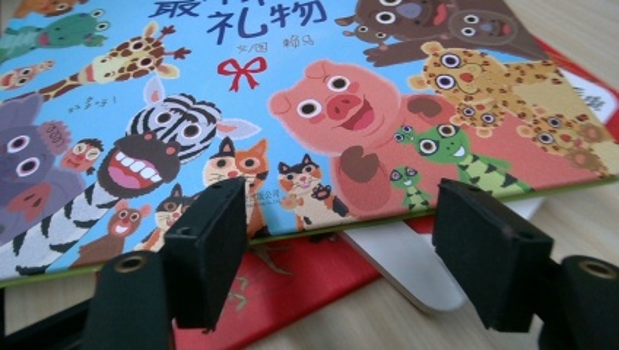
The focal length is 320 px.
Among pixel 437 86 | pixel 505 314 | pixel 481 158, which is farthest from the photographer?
pixel 437 86

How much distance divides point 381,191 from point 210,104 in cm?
7.8

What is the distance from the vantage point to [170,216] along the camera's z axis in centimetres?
10.0

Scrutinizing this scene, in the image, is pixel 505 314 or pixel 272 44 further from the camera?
pixel 272 44

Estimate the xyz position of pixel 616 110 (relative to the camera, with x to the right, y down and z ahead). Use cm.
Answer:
(13.9, -2.9, 14.3)

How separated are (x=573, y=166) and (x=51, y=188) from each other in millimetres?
173

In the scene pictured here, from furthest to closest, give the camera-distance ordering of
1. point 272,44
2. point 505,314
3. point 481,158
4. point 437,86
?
point 272,44, point 437,86, point 481,158, point 505,314

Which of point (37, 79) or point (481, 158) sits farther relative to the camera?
point (37, 79)

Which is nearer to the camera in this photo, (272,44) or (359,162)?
(359,162)

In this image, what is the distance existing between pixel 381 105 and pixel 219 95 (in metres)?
0.066

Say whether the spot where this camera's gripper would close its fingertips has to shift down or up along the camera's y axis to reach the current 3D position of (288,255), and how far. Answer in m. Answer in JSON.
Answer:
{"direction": "down", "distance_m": 0.025}

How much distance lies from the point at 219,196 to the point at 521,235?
0.220 feet

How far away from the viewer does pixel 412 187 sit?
0.098 metres

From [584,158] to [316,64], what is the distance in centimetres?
10.2

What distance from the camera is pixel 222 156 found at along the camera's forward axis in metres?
0.111

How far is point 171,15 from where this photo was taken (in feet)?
0.570

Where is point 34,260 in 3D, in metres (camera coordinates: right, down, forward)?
(-0.084, 0.026, 0.097)

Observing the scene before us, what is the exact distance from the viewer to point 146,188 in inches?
4.16

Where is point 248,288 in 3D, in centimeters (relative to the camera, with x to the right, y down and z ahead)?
(-2.2, 4.2, 11.7)

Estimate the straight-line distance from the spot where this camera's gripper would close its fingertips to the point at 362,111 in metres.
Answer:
0.033

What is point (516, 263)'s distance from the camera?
0.062 meters

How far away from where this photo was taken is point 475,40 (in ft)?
0.459

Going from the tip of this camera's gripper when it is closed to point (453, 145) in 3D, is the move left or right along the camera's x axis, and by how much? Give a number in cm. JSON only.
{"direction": "right", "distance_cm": 3.9}

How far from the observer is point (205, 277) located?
0.211ft

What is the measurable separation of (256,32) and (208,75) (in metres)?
0.037

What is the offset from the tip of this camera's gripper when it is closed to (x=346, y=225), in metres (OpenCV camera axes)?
(0.003, 0.009, -0.016)

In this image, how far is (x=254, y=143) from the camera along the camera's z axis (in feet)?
0.371
